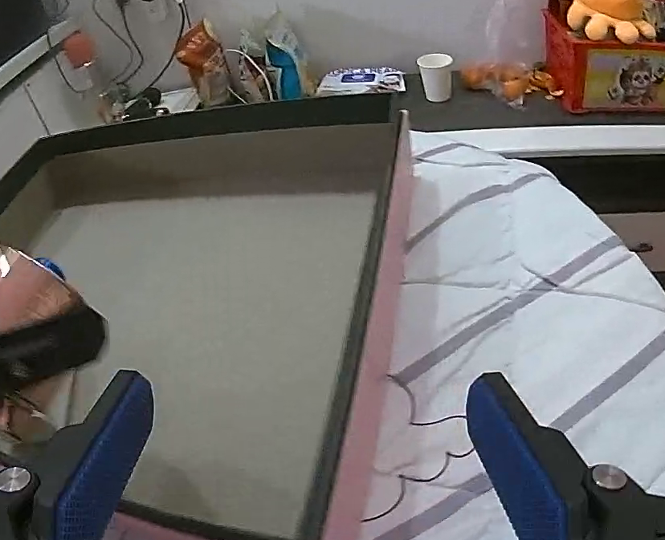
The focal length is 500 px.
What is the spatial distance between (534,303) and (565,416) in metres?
0.06

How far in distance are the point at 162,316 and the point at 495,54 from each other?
0.94 metres

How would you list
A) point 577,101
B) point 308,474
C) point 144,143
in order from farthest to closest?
point 577,101
point 144,143
point 308,474

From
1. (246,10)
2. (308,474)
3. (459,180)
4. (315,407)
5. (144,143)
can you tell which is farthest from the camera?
(246,10)

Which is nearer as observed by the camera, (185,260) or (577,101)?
(185,260)

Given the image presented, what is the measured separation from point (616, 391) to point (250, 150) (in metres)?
0.24

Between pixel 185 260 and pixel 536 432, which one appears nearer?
pixel 536 432

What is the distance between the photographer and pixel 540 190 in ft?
0.88

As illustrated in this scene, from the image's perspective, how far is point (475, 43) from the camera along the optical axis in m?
1.02

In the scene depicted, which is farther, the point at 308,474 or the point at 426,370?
the point at 426,370

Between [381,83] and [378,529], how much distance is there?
1009mm

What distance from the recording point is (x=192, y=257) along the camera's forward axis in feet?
0.92

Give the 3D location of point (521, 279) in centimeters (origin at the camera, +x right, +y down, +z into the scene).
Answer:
(9.1, 0.5, 22.7)

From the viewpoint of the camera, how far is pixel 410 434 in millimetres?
186

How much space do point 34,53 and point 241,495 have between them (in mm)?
1141

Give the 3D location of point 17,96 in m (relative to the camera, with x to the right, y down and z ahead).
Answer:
(-0.688, -0.377, 0.877)

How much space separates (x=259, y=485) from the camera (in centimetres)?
17.9

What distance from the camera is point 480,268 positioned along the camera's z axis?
237 mm

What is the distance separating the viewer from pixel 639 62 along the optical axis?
77.2 centimetres

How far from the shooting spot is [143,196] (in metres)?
0.34

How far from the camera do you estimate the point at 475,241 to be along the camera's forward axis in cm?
24.9

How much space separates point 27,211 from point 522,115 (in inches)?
34.65

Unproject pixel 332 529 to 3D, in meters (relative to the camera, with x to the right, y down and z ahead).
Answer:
(0.001, 0.074, 0.126)
